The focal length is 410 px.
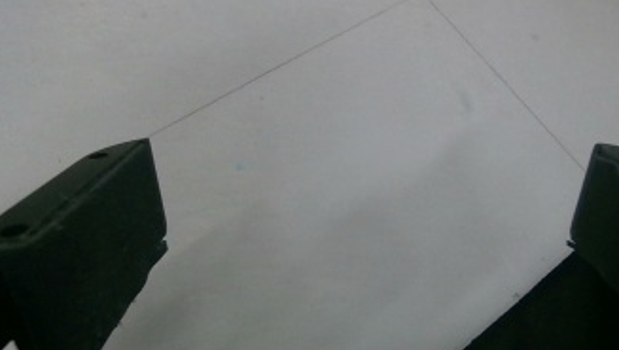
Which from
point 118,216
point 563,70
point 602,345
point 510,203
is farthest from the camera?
point 563,70

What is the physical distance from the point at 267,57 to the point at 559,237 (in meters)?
0.114

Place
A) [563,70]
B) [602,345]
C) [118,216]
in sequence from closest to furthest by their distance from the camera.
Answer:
[118,216], [602,345], [563,70]

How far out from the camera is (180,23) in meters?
0.148

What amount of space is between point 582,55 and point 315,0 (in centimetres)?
10.5

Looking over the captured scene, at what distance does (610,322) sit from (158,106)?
5.76 inches

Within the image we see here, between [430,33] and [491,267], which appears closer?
[491,267]

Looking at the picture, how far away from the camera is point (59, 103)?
135 mm

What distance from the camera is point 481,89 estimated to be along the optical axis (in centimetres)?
14.5

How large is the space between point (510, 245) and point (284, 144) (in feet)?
0.256

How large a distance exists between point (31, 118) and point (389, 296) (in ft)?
0.396

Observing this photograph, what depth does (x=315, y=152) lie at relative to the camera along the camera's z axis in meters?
0.132

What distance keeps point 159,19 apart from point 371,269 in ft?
0.365

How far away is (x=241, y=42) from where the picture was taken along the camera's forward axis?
0.147 metres

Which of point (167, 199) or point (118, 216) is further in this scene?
point (167, 199)

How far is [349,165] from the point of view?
0.430ft

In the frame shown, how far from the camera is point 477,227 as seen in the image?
0.125 meters

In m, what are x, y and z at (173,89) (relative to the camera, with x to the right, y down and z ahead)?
(-0.044, -0.027, 0.139)

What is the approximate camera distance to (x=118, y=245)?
0.073 metres

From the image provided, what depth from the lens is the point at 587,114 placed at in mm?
143

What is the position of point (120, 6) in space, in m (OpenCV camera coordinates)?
(-0.065, -0.058, 0.150)

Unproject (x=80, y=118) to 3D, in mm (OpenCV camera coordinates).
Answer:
(-70, -17, 133)
